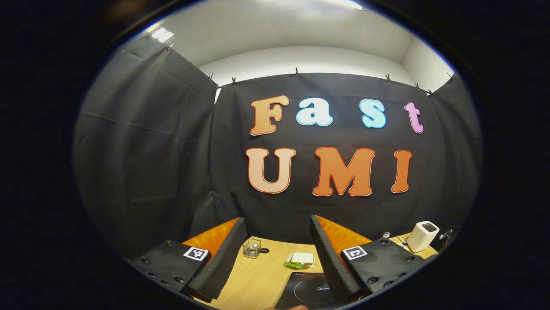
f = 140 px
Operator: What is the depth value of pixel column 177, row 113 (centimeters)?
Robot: Approximately 60.5 centimeters.
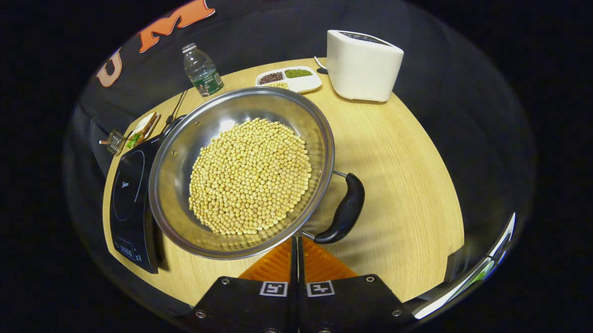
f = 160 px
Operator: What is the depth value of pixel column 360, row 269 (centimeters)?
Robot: Approximately 14.1 centimeters.
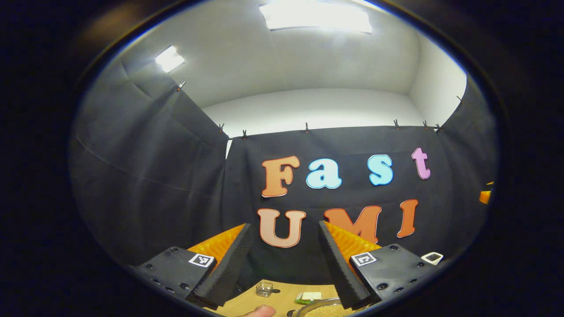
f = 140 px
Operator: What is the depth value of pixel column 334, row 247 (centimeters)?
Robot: Approximately 7.8 centimeters.
